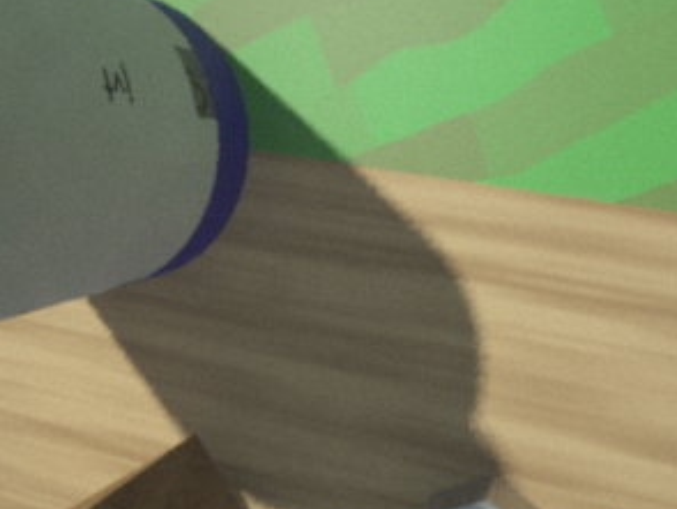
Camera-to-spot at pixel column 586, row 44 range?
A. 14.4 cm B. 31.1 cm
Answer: A
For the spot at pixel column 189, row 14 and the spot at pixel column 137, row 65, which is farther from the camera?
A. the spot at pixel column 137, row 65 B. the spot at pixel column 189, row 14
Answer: B
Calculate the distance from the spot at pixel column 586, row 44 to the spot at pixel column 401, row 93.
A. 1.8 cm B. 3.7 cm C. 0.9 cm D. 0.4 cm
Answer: B
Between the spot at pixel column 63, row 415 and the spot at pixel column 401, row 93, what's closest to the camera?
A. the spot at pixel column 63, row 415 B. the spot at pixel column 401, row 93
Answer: B
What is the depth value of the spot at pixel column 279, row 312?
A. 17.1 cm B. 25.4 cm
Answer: A
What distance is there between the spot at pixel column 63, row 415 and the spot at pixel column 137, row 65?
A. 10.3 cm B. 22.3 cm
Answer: A
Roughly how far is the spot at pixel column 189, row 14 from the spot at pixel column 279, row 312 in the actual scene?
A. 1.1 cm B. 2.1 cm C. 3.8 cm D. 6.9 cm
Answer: D
